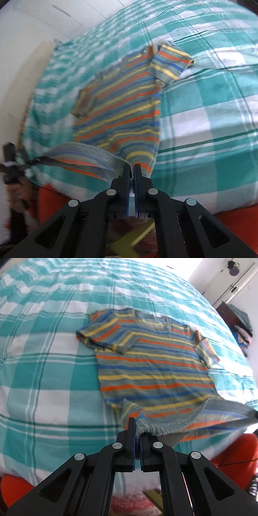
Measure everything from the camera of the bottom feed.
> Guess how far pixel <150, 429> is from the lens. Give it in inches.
4.3 inches
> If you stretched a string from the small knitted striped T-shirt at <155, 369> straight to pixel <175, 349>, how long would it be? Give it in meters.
0.131 meters
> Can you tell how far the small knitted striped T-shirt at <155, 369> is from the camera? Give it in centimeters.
31.2 centimeters
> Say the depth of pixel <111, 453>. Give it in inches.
3.0 inches
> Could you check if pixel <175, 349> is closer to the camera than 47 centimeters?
Yes
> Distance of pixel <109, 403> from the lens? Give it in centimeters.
24.9 centimeters
